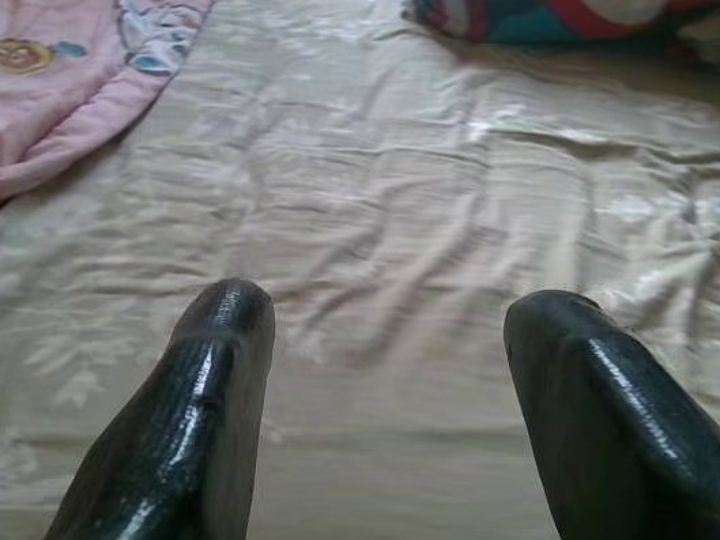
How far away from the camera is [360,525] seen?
357mm

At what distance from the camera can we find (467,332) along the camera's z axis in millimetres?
486

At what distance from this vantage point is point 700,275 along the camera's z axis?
1.935 ft

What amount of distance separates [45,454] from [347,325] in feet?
0.792

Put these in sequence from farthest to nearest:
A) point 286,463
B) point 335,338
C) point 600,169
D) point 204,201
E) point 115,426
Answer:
point 600,169, point 204,201, point 335,338, point 286,463, point 115,426

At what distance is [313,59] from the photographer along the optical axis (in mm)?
806

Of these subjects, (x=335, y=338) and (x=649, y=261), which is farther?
(x=649, y=261)

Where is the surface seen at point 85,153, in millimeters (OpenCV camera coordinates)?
(-276, -117, 542)

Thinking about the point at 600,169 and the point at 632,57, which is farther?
the point at 632,57

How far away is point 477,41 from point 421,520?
799mm

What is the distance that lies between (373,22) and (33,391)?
2.585 ft

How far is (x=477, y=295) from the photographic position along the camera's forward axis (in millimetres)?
519

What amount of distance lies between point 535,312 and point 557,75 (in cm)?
91.5

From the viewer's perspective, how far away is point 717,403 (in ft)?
1.568

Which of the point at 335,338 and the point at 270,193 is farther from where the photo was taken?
the point at 270,193

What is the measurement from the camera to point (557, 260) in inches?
22.75

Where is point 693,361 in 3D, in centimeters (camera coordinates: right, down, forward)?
(31.0, 8.5, 50.8)

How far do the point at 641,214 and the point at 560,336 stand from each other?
2.209 feet

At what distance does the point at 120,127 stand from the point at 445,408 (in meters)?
0.452

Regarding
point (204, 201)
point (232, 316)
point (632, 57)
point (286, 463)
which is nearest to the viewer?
point (232, 316)

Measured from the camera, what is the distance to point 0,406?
37.1 cm

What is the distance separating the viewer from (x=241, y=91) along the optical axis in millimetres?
712

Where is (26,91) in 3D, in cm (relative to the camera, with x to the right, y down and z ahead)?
(-37.1, -19.8, 59.9)
